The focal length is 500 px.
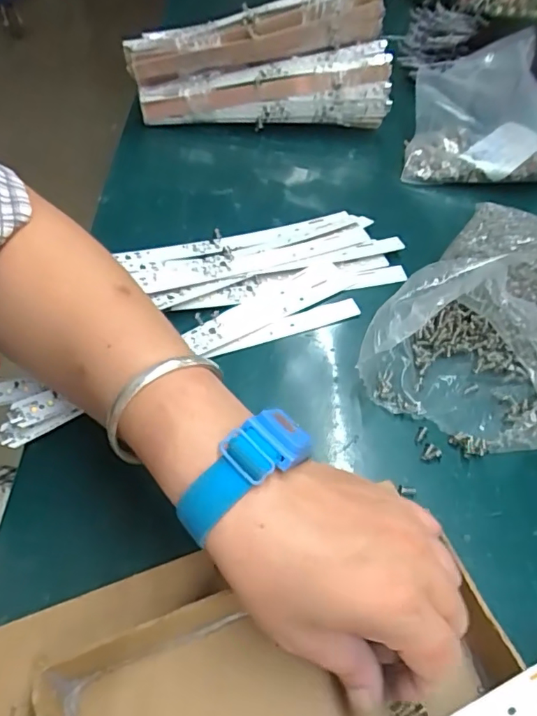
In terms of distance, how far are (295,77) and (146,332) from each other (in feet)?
1.58

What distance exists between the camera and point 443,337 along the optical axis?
390 mm

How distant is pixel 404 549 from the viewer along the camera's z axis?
0.19 meters

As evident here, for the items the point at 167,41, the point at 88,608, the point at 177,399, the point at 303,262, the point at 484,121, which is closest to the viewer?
the point at 177,399

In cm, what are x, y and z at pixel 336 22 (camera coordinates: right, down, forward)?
(8.1, -39.6, 58.9)

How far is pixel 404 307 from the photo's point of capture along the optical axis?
1.151 feet

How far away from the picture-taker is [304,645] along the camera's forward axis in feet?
0.67

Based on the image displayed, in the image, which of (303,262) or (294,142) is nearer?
(303,262)

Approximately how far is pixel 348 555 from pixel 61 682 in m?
0.15

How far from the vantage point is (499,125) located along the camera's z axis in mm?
600

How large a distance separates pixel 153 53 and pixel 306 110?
7.26 inches

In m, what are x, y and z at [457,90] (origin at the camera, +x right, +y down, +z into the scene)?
(0.228, -0.322, 0.595)

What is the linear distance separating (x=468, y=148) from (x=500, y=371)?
0.34m

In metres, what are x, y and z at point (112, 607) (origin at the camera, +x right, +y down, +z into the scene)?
(-0.082, 0.131, 0.265)

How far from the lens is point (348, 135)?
0.64 m

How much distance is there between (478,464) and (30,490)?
0.28 m

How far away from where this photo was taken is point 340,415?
1.157 feet

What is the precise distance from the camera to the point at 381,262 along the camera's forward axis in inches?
18.15

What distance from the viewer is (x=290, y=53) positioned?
1.975 ft

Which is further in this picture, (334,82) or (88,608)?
(334,82)

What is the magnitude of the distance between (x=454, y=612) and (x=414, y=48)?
0.82m

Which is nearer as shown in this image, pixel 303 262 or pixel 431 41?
pixel 303 262

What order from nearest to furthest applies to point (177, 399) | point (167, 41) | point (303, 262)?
1. point (177, 399)
2. point (303, 262)
3. point (167, 41)
